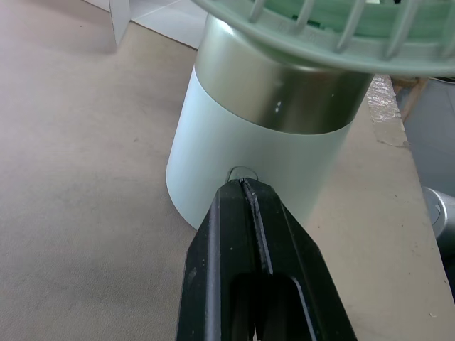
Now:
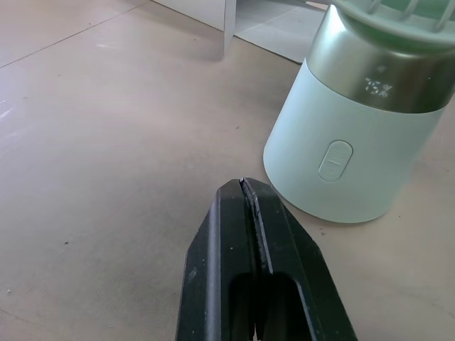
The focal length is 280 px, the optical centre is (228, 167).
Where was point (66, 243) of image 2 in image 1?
out of view
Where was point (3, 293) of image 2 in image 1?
out of view
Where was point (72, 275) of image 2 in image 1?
out of view
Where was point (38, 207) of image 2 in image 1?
out of view
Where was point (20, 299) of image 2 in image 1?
out of view
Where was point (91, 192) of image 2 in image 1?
out of view
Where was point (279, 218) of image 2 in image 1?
on the gripper
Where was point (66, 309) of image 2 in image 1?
out of view
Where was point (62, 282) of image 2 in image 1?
out of view
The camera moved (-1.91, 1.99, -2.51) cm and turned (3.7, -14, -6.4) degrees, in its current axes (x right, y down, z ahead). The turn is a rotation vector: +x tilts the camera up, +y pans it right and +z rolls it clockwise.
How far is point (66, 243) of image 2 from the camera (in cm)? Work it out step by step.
Match in image 1: out of view, so can't triangulate
Depth ~ 12.4 cm
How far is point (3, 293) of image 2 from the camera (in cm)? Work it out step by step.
Match in image 1: out of view, so can't triangulate
Depth ~ 10.7 cm
